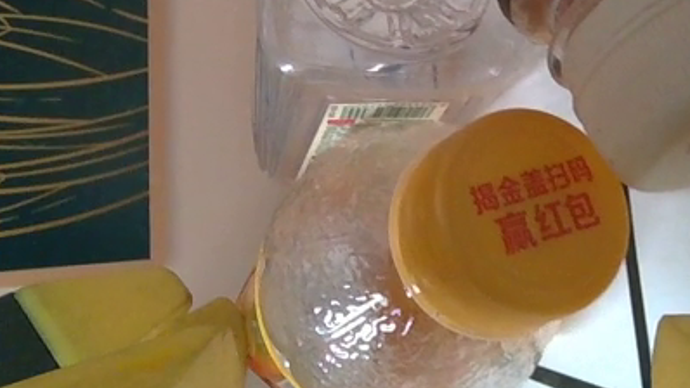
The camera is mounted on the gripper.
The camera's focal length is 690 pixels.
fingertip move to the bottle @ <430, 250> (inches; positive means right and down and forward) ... (-0.1, -0.6, 0.2)
